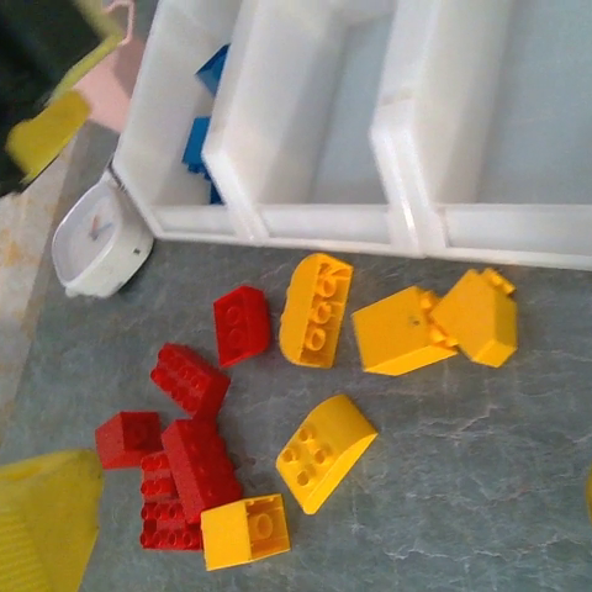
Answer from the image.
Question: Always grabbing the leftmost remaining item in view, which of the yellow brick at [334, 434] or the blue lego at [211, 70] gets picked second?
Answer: the yellow brick

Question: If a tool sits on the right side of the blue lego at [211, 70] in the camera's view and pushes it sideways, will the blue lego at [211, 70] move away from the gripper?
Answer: yes

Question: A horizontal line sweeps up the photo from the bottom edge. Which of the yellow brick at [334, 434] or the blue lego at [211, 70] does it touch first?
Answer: the yellow brick

